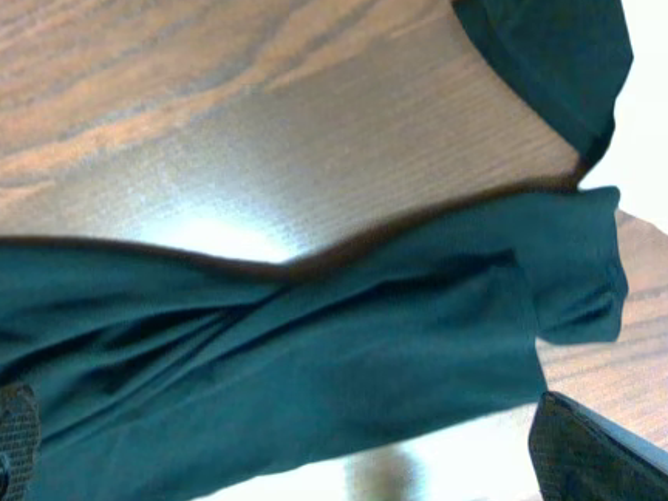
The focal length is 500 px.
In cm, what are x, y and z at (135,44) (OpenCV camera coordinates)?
(-11.2, -11.7, 27.1)

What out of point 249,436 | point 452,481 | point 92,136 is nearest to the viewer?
point 92,136

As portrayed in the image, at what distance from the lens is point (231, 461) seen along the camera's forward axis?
1.191ft

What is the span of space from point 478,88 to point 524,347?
0.569ft

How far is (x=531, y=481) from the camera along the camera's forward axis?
0.411 meters

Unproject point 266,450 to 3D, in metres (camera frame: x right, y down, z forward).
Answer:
(-0.050, 0.146, 0.363)

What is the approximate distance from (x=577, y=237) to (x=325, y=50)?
197mm

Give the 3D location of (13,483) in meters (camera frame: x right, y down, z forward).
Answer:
(-0.056, 0.041, 0.083)

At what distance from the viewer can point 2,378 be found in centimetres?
31.2

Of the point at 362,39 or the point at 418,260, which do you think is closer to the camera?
the point at 362,39

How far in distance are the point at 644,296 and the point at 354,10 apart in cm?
27.5

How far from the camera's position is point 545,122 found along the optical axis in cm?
31.7

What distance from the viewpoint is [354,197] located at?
0.316 m

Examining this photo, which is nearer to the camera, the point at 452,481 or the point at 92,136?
the point at 92,136

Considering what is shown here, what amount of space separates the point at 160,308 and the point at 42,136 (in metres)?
0.124

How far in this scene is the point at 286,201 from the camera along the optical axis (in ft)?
1.023

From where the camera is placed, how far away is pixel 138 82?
27.8 cm

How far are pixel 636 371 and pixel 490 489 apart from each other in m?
0.141

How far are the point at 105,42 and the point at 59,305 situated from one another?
0.538 feet

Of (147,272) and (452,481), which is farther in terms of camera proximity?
(452,481)

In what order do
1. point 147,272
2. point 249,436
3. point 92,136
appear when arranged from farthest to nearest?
point 249,436, point 147,272, point 92,136

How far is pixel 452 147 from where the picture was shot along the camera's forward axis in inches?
12.37

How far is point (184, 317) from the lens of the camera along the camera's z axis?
12.40 inches
